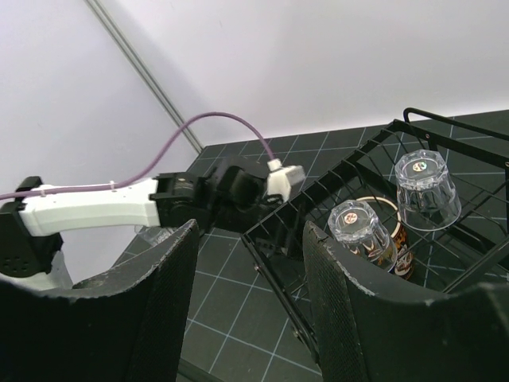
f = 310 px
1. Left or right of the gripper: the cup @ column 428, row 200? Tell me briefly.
Right, I think.
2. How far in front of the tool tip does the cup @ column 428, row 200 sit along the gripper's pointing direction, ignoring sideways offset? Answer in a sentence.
It's 4.6 inches.
